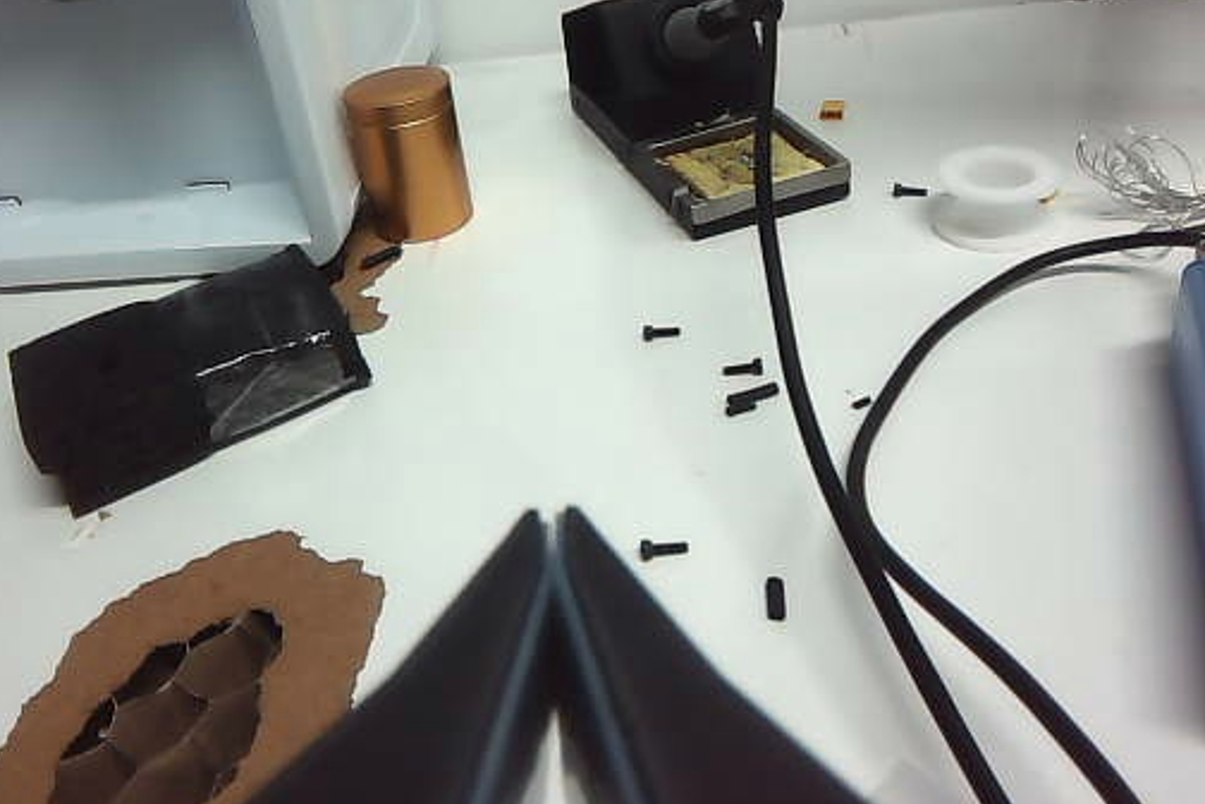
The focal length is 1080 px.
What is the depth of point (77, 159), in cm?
49.6
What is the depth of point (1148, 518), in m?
0.295
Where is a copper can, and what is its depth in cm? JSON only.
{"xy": [405, 135], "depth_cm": 44.7}
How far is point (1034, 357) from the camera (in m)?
0.354
